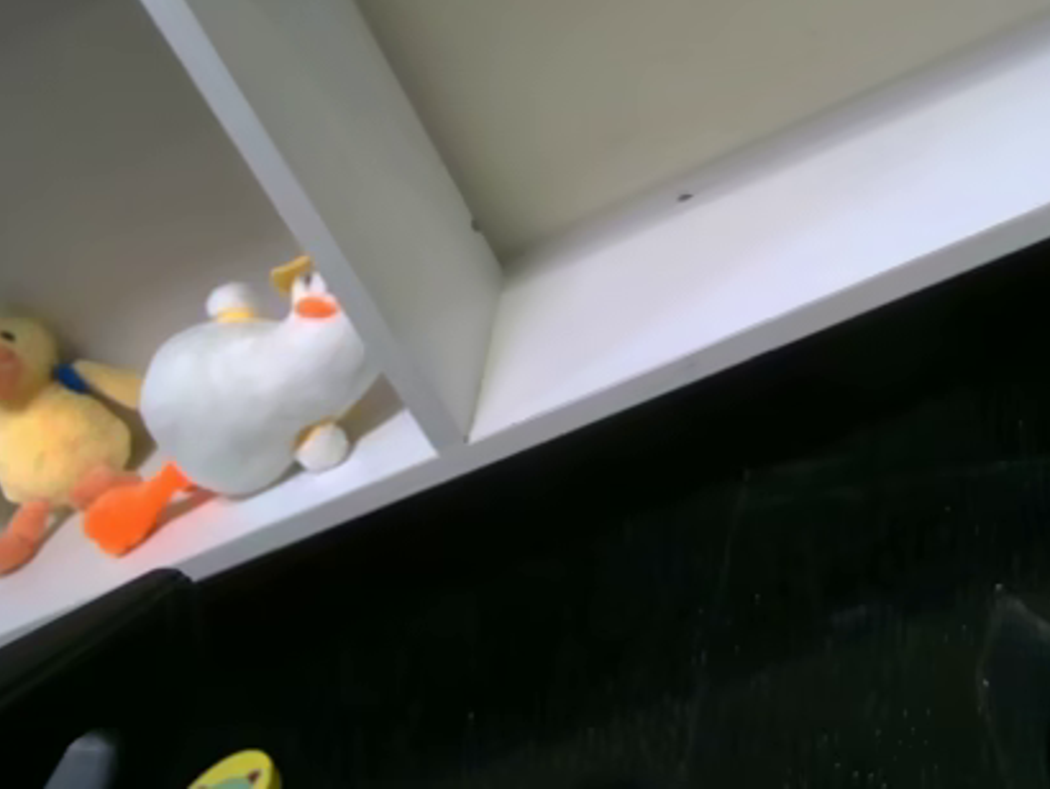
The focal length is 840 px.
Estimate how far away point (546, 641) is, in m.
0.35
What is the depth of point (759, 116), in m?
0.49
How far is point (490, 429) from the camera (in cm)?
33.7
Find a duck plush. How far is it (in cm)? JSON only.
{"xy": [47, 434], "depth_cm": 45.4}
